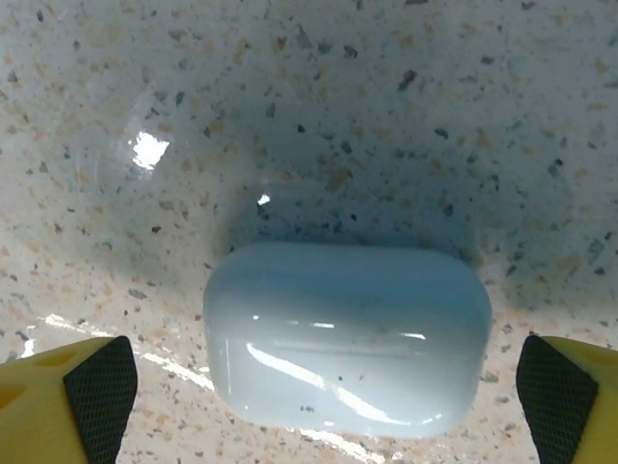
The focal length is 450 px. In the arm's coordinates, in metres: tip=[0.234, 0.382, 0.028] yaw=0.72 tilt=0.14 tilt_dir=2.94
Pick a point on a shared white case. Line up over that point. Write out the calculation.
Shared white case: pixel (346, 337)
Going straight down, the gripper lands at: (325, 359)
Gap right in the picture: about 0.004 m
Gap up in the picture: about 0.007 m
Picture right, in the arm's axes = (cos(yaw), sin(yaw)) = (cos(0.72), sin(0.72)) = (0.752, 0.659)
Picture up, in the arm's axes = (-sin(yaw), cos(yaw)) = (-0.659, 0.752)
Move = gap right * picture right + gap up * picture up = 0.004 * (0.752, 0.659) + 0.007 * (-0.659, 0.752) = (-0.002, 0.008) m
Target = tip + move = (0.234, 0.382) + (-0.002, 0.008) = (0.232, 0.390) m
Distance to move = sqrt((-0.002)^2 + 0.008^2) = 0.008 m
Lined up before moving (within 0.02 m)? 0.008 < 0.02, so yes
